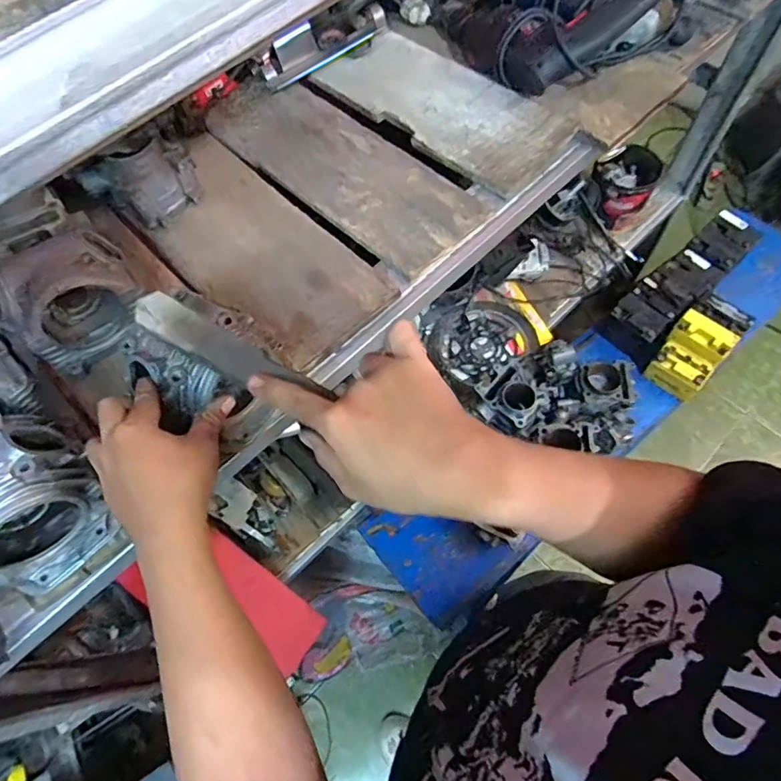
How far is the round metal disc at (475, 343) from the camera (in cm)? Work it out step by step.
Edges: (434, 364), (521, 314)
Physical size ≈ 24.1 cm
Apparent size = sqrt((521 - 434)^2 + (364 - 314)^2) = 100 px
Focal length ≈ 520 px
Depth = focal length * physical size / apparent size = 520 * 24.1 / 100 = 125.3 cm
